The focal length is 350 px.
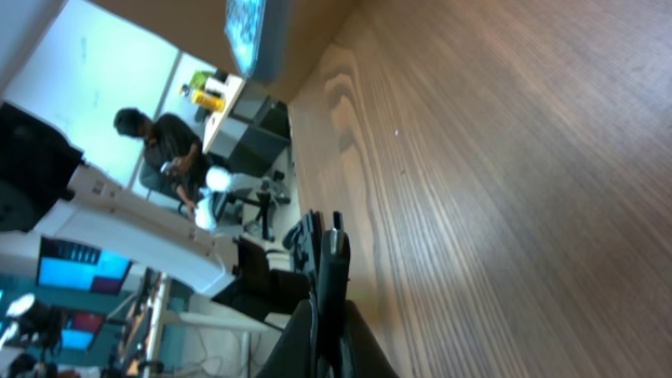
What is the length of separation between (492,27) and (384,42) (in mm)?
224

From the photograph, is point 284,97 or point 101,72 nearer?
point 284,97

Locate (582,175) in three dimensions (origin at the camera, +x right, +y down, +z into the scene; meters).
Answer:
(0.196, -0.011, 0.280)

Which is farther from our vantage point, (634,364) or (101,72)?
(101,72)

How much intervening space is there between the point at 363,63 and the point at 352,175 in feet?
0.72

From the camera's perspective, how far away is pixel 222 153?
257.1cm

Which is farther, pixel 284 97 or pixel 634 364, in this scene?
pixel 284 97

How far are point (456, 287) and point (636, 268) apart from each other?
0.14m

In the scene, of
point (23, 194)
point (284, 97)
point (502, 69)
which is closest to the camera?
point (23, 194)

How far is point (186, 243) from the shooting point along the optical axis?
1.253 ft

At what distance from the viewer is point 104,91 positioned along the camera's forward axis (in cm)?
218.9

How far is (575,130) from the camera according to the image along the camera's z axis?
295 millimetres

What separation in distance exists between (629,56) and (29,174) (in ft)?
1.61

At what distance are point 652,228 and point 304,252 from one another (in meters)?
0.41

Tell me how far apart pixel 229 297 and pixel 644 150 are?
42.0cm

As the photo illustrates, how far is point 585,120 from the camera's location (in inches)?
11.46

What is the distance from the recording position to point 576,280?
10.33 inches

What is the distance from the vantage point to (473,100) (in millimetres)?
396

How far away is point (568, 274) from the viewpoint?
26.7 centimetres

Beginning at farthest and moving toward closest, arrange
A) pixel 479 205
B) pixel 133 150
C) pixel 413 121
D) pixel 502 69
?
pixel 133 150
pixel 413 121
pixel 502 69
pixel 479 205

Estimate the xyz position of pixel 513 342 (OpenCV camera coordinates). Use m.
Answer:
(0.145, 0.125, 0.286)

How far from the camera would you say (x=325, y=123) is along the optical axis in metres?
0.69

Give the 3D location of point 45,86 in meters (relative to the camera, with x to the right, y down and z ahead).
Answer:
(-1.753, -0.617, 2.063)
